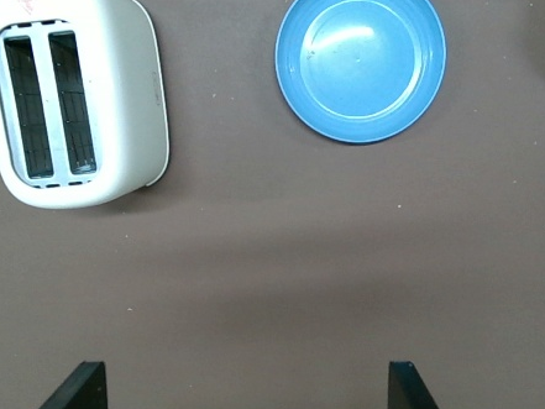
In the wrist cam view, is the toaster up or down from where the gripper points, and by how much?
up: 17.4cm

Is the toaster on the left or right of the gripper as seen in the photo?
left

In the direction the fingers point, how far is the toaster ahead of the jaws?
30.6cm

